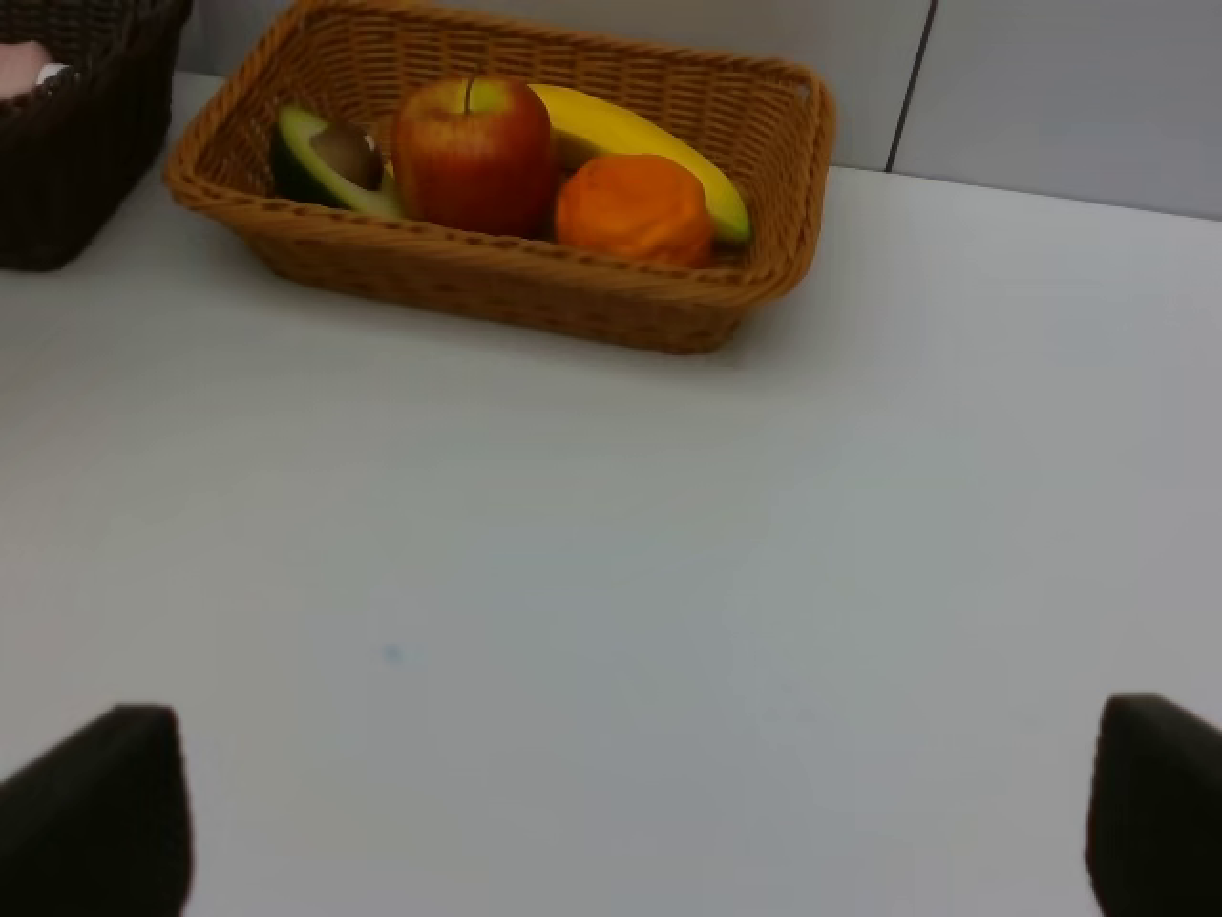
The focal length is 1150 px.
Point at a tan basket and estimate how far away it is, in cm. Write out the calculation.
Location: (478, 287)
Edge pixels: (196, 118), (819, 223)
Apparent size = √((819 - 196)² + (223 - 118)²) = 632 px
True size ≈ 29.4 cm
Distance from the camera = focal length · true size / apparent size = 1150 · 29.4 / 632 = 53.5 cm
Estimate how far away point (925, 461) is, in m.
0.52
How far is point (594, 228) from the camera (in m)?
0.52
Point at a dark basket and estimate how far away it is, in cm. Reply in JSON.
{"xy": [77, 134], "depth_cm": 53.1}
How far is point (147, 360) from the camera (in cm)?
53.8
